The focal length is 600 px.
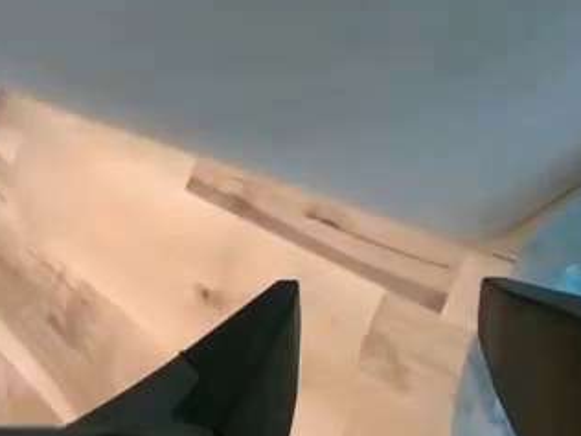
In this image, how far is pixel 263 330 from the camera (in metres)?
0.085

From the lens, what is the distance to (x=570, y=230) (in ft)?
0.656

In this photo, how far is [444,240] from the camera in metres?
0.273

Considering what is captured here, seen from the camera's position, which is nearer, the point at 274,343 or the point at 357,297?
the point at 274,343

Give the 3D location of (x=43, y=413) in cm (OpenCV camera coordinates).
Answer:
(-17.3, 13.7, 43.7)

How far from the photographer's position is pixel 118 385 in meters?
0.394

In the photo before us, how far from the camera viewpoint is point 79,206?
46.8 cm

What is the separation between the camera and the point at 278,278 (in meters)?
0.331

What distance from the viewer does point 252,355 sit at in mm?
77

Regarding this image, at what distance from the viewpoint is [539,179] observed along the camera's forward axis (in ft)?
0.684

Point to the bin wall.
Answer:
(350,30)

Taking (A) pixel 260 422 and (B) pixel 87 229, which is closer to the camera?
(A) pixel 260 422

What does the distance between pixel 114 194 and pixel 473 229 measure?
289mm

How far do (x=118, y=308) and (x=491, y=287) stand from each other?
0.348 meters

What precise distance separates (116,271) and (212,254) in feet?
0.299

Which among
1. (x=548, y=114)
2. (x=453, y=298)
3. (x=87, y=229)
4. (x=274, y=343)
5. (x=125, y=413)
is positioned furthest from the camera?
(x=87, y=229)

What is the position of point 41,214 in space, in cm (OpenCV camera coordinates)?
(-20.1, -0.3, 49.9)

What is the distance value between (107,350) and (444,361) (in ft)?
0.788
